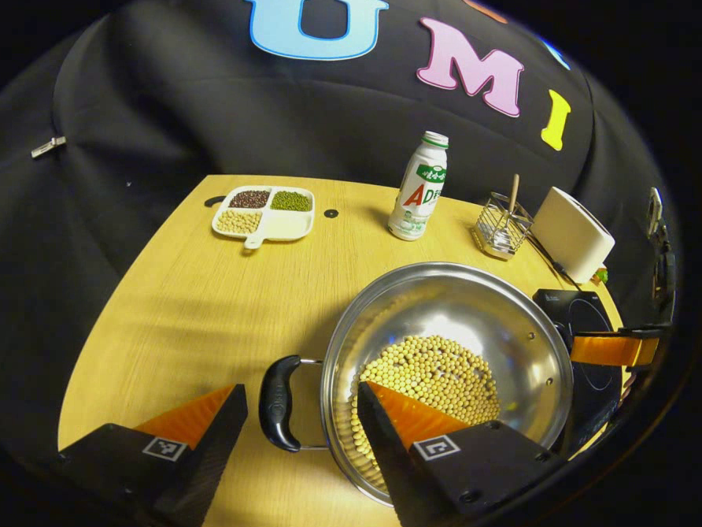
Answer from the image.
Given the white drink bottle at (x=419, y=190) and the surface at (x=172, y=446), return the one farther from the camera. The white drink bottle at (x=419, y=190).
I'd like the distance from the camera to the steel pot at (x=506, y=307). 24.9 cm.
Q: distance between the white drink bottle at (x=419, y=190) and the steel pot at (x=506, y=307)? 21.7 cm.
Next, the distance between the surface at (x=282, y=227) and the surface at (x=119, y=285). 25.2 cm.
How far away does the surface at (x=215, y=125) sit from the point where this was shot? 42.0 cm.
